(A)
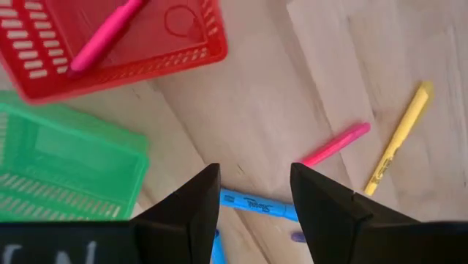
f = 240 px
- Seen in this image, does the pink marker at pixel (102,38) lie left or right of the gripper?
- left
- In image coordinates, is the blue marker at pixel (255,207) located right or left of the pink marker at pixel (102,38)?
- right
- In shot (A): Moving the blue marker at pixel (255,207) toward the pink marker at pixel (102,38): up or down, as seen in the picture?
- up
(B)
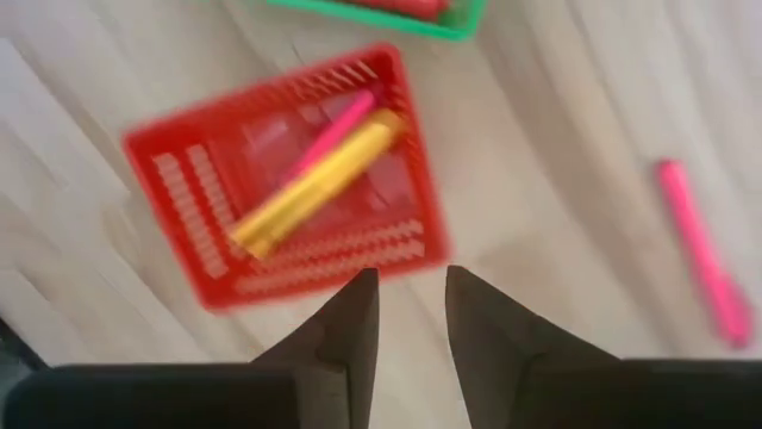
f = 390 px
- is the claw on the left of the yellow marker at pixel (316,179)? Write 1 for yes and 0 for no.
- 0
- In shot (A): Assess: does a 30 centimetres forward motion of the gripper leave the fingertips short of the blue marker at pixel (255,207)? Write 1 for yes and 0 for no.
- 0
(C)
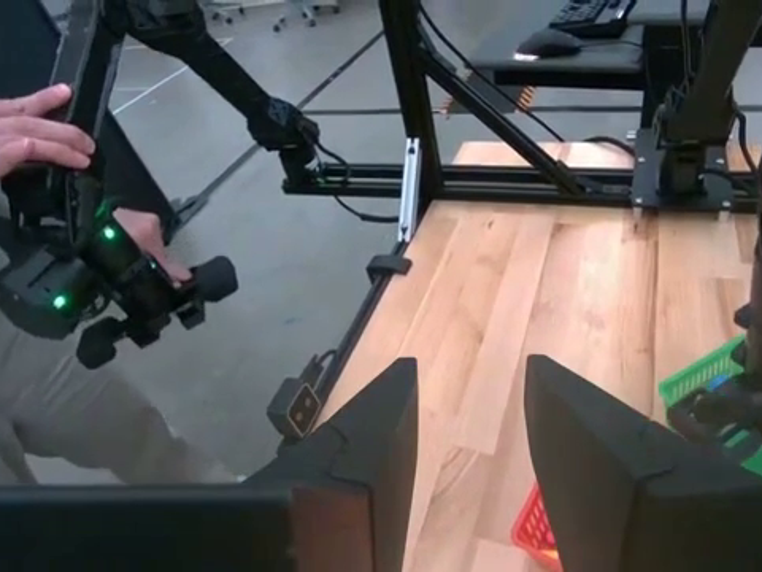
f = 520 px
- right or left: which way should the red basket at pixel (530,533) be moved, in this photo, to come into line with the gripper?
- left
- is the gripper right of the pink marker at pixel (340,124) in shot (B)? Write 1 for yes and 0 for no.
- 1
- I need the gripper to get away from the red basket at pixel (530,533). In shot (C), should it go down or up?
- up
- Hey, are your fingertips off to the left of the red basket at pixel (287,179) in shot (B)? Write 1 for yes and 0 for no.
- 0
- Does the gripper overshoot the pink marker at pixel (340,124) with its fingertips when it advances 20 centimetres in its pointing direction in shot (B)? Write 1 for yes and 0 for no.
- 1
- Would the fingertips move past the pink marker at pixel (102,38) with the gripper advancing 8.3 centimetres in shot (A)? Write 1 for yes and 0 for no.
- 0
